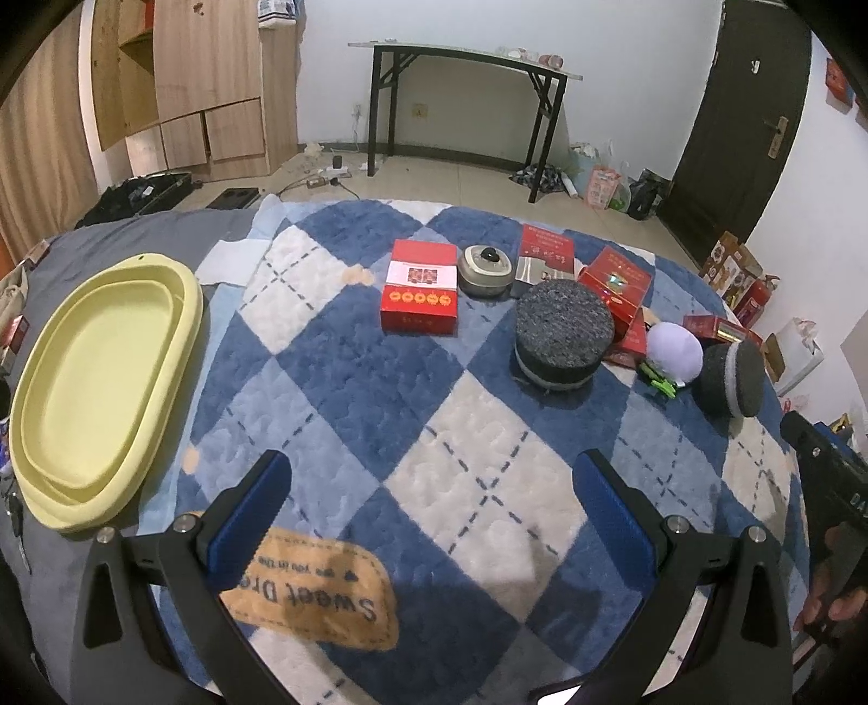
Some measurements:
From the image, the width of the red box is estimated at 53 mm.
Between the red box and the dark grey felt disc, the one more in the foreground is the dark grey felt disc.
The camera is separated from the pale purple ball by 227 mm.
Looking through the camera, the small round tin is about 265 mm away.
